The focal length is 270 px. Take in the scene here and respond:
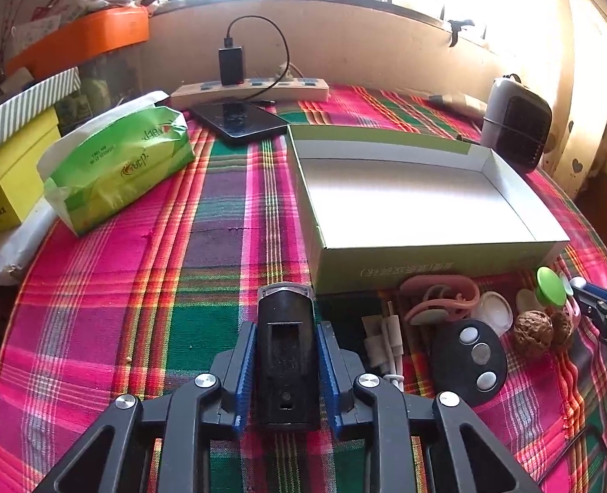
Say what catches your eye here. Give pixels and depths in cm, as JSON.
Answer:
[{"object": "black three-button remote", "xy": [467, 357], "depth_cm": 10.3}, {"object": "power strip", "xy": [251, 90], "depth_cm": 35.7}, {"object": "open green-and-white box", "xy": [429, 262], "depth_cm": 13.2}, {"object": "green tissue pack", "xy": [121, 162], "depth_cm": 17.1}, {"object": "dark phone", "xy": [238, 119], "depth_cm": 28.6}]

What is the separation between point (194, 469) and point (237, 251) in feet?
0.426

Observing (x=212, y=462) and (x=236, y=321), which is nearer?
(x=212, y=462)

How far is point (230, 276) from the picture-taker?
0.147m

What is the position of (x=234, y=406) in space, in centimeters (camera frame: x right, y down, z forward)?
(-2.0, 4.8, 6.8)

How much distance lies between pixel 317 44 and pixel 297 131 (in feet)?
1.303

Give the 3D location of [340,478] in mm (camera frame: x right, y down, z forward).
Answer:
(18, 96, 80)

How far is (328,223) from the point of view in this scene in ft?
0.587

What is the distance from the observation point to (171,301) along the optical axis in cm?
13.2

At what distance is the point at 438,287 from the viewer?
132mm

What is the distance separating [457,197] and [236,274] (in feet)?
0.682

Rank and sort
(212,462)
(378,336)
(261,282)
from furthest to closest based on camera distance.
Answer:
(261,282)
(378,336)
(212,462)

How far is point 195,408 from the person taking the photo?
0.201ft

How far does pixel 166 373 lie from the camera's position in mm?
105

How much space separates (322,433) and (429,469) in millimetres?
54

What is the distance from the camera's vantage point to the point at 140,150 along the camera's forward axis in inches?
7.01

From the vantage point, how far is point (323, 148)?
23.1 cm

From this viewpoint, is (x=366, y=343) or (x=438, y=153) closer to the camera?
(x=366, y=343)
